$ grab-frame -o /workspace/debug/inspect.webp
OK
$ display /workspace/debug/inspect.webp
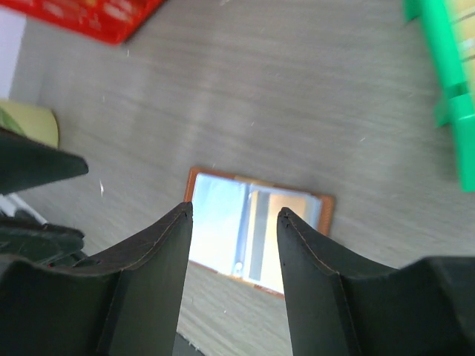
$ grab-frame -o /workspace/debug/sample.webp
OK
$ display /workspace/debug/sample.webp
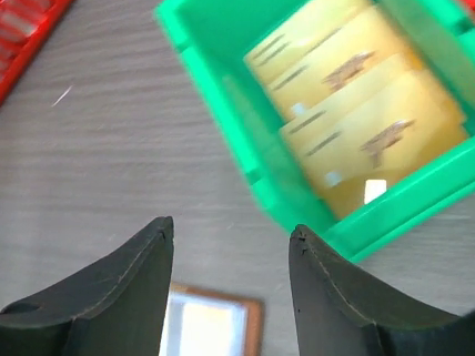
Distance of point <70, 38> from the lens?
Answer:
Roughly 40.5 cm from the viewpoint.
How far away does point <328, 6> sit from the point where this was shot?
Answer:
28.3 cm.
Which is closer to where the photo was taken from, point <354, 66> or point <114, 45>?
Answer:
Point <354, 66> is in front.
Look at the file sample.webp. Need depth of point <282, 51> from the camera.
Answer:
Close to 29.5 cm.
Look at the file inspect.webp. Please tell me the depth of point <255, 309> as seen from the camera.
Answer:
The camera is 28.7 cm from point <255, 309>.
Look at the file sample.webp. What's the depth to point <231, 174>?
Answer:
Around 30.8 cm.
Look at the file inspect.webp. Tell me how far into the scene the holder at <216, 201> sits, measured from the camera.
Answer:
The holder at <216, 201> sits about 30.3 cm away.
